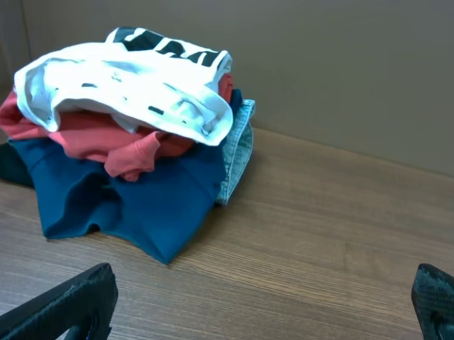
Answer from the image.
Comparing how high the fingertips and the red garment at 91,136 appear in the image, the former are lower.
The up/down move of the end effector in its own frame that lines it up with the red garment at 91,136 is 2.5 centimeters down.
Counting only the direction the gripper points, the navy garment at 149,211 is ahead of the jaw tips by 18.4 centimeters.
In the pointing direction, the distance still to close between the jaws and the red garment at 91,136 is 19.9 centimeters.
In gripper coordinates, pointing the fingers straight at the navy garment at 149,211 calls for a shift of 11.6 centimeters left and 9.8 centimeters down.
